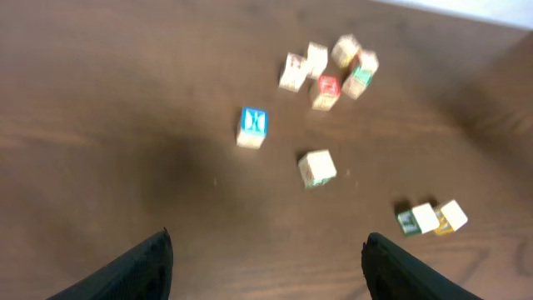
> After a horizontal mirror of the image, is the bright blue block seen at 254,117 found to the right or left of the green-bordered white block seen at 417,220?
right
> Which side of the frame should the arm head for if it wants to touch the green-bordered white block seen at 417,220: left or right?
right
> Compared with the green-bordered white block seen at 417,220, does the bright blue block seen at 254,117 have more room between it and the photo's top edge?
no
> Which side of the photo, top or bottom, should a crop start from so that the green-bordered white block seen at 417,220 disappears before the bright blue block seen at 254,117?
bottom
